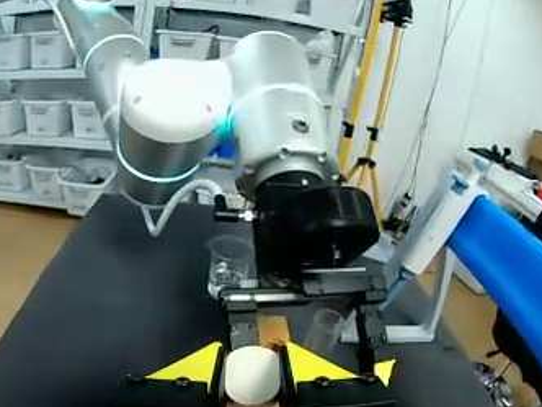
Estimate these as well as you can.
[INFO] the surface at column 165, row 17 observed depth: 1.85 m.
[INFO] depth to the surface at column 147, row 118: 0.28 m.
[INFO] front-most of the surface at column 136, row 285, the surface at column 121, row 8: The surface at column 136, row 285.
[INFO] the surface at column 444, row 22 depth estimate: 2.16 m.
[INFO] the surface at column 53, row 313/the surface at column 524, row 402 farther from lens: The surface at column 524, row 402.
